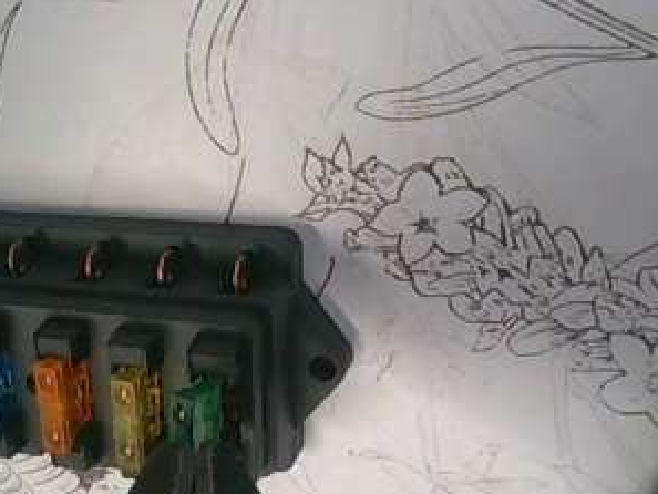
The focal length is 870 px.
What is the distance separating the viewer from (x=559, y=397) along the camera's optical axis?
0.569 feet

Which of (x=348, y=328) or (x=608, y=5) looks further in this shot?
(x=348, y=328)

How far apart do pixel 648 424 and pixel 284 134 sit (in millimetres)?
88

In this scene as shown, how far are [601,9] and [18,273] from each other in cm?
11.4

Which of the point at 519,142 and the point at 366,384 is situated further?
the point at 366,384

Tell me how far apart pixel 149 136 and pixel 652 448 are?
11.5 cm

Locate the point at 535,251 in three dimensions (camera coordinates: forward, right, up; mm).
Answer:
(165, 37, -1)

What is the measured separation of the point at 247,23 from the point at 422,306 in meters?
0.062

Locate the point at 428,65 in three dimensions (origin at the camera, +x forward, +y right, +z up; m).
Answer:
(0.158, 0.016, 0.031)

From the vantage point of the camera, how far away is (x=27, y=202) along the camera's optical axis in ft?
0.601

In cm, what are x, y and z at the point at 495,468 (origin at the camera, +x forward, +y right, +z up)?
(18.2, 3.4, -4.6)

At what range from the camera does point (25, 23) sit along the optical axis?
0.557 feet

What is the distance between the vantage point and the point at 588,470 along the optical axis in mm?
177

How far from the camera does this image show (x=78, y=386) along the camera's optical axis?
0.156 meters

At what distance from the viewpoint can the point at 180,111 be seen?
0.556 feet

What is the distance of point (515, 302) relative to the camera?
16.9 centimetres

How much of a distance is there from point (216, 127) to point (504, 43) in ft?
0.175

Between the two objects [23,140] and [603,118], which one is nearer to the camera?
[603,118]

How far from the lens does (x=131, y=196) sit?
17.7 cm

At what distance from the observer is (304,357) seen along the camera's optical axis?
0.170 meters

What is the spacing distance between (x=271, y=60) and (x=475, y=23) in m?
0.036
